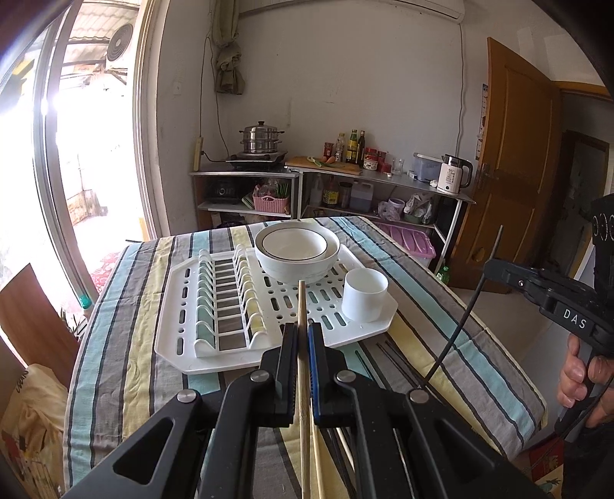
After exchanging the positions of the white cup and the kettle, would the camera see the kettle as the more distant of the two?
no
If you spun the picture half a turn, which of the kettle or the white cup would sit higher in the frame?
the white cup
If the camera wanted to lean toward the white dish rack at <184, 345>, which way would it lean, right or left?
left
